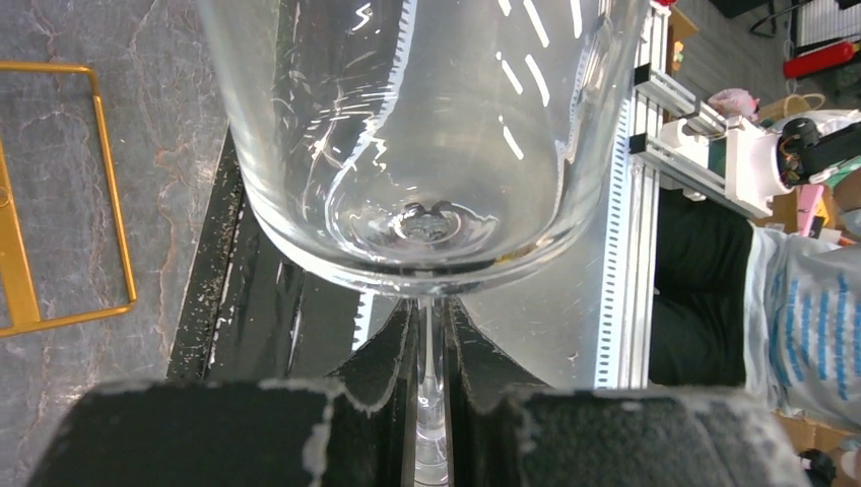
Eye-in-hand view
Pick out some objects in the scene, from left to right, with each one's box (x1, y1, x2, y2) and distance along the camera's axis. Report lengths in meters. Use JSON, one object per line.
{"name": "gold metal frame", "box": [0, 61, 137, 337], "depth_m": 0.241}
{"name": "pink plastic bag", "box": [708, 88, 759, 122], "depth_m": 2.496}
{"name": "red fire extinguisher", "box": [783, 41, 861, 79], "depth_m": 3.241}

